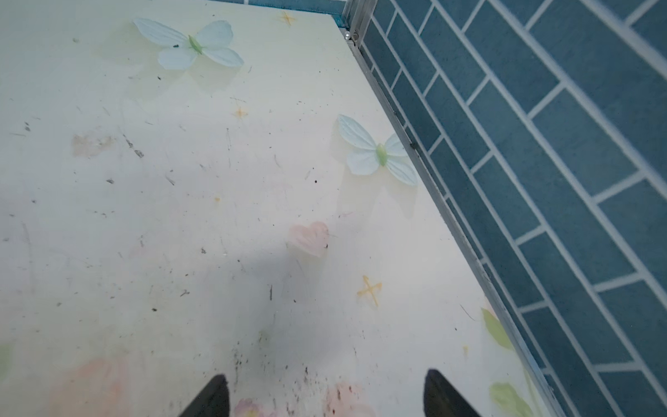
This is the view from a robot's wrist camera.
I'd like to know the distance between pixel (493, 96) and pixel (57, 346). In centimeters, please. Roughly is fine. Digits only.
41
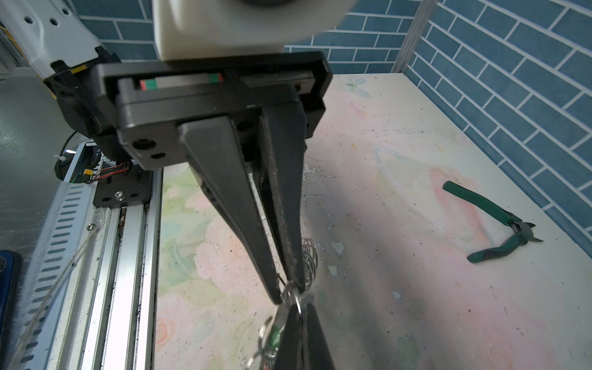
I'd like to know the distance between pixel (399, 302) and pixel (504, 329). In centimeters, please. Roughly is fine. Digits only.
15
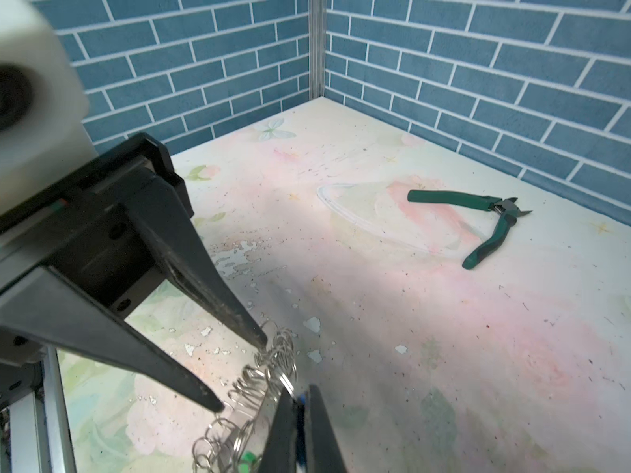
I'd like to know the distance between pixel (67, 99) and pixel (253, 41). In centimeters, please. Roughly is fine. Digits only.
69
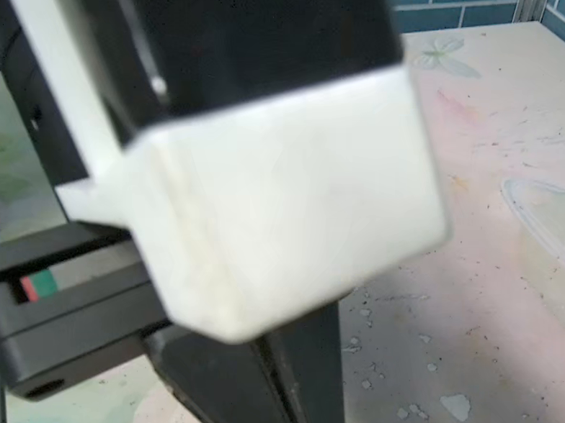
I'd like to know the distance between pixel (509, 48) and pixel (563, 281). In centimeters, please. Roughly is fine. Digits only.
41
